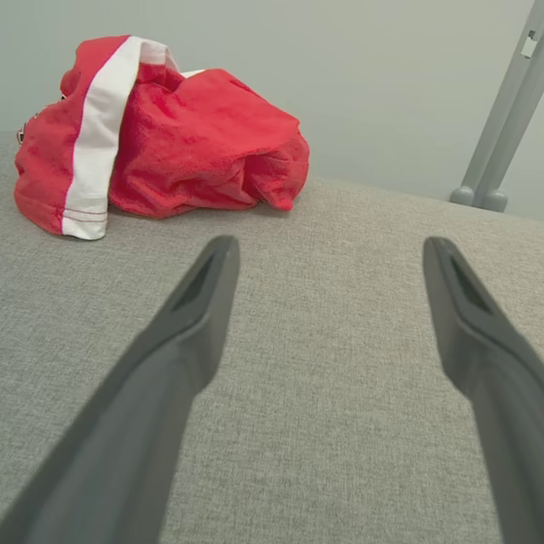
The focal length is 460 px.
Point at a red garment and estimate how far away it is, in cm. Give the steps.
Position in the image: (161, 142)
Edge pixels: (20, 150), (281, 110)
Size in pixels = sqrt((281 - 20)^2 + (150 - 110)^2) = 264 px
Actual size ≈ 17.4 cm
Distance from the camera = focal length * actual size / size in pixels = 460 * 17.4 / 264 = 30.3 cm
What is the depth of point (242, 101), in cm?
33.7
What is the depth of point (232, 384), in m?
0.221
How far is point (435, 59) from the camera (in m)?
0.608
